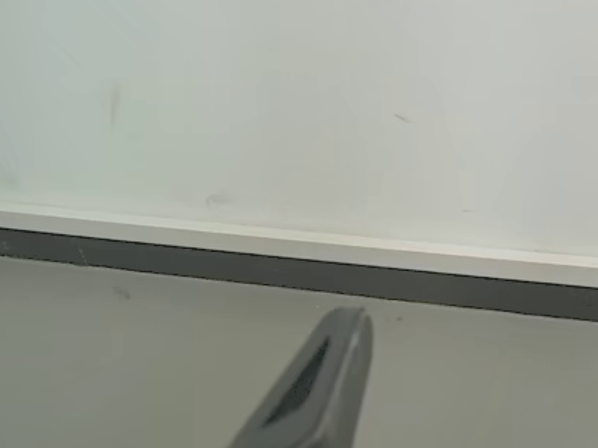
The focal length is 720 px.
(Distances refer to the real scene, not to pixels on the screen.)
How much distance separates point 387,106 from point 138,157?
271 mm

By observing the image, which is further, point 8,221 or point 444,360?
point 8,221

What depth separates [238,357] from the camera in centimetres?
70.2

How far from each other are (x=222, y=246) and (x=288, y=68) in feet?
0.69

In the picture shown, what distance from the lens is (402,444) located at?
1.853 ft

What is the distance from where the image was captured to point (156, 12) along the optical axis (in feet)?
2.19

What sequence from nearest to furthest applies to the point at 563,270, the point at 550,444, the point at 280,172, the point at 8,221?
the point at 550,444, the point at 563,270, the point at 280,172, the point at 8,221

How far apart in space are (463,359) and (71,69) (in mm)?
441

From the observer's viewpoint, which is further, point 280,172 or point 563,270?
point 280,172

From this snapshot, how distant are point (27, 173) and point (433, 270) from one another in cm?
44.0

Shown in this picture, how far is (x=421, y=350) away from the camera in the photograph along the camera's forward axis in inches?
25.70

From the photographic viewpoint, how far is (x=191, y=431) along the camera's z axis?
63.5cm

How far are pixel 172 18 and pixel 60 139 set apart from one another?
0.673 ft

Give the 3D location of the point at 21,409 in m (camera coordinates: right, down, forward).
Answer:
(-0.235, 0.164, 0.704)

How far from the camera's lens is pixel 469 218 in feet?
2.07

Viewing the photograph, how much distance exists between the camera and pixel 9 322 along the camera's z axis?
824 mm

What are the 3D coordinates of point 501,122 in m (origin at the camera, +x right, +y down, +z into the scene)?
(0.158, -0.084, 0.567)

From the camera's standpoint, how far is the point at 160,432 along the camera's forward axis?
64.1cm

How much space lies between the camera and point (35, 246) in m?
0.90

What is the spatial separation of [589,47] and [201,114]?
35.4 centimetres

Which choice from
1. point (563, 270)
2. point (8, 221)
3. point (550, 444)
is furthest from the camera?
point (8, 221)

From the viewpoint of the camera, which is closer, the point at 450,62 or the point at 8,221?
the point at 450,62

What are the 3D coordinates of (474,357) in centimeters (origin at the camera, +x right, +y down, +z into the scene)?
(15.1, 12.0, 63.0)
